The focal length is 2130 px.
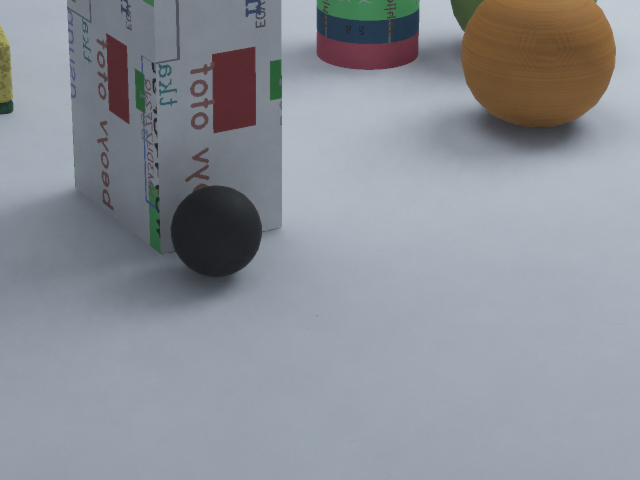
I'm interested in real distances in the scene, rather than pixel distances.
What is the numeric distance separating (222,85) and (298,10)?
360mm

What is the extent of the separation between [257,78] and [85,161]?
109mm

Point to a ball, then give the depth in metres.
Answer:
(216, 231), 0.909 metres

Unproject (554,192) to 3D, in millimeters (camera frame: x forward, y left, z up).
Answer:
(1024, -113, 23)

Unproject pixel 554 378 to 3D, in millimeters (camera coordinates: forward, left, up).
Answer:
(845, -93, -55)

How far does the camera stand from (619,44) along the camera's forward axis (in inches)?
48.55

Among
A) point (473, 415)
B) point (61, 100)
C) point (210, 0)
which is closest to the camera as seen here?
point (473, 415)

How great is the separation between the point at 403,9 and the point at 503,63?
0.130 m

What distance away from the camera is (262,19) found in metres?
0.937

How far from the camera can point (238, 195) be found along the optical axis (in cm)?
92.1

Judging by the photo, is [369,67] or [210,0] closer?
[210,0]

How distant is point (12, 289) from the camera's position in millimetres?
920

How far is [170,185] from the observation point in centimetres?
94.3

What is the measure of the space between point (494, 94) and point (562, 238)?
0.130 m

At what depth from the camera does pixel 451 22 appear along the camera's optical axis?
4.167 feet

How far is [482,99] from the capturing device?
1091 mm

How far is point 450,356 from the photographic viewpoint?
0.863 metres

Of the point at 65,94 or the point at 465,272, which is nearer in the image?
the point at 465,272
